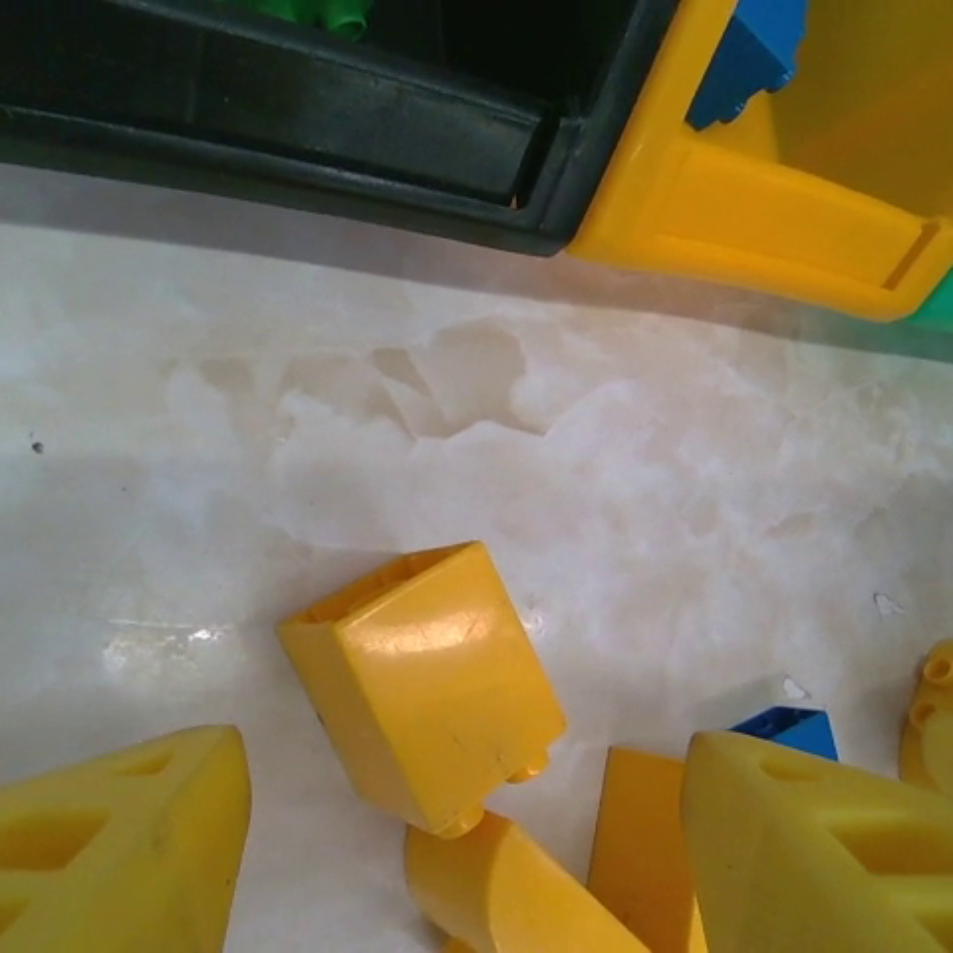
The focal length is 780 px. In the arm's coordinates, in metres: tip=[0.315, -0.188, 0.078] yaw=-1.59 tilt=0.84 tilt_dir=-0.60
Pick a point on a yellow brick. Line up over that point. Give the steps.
Yellow brick: at (423, 683)
Going straight down, the gripper lands at: (287, 727)
Gap right in the picture ~ 0.012 m
Gap up in the picture ~ 0.009 m
Picture right, in the arm's axes = (cos(yaw), sin(yaw)) = (cos(-1.59), sin(-1.59)) = (-0.019, -1.000)
Picture up, in the arm's axes = (-sin(yaw), cos(yaw)) = (1.000, -0.019)
Move = gap right * picture right + gap up * picture up = 0.012 * (-0.019, -1.000) + 0.009 * (1.000, -0.019) = (0.009, -0.012) m
Goal = tip + move = (0.315, -0.188) + (0.009, -0.012) = (0.324, -0.200) m
Distance to move = sqrt(0.009**2 + (-0.012)**2) = 0.015 m
Lined up to begin with (within 0.02 m)? 0.015 < 0.02, so yes
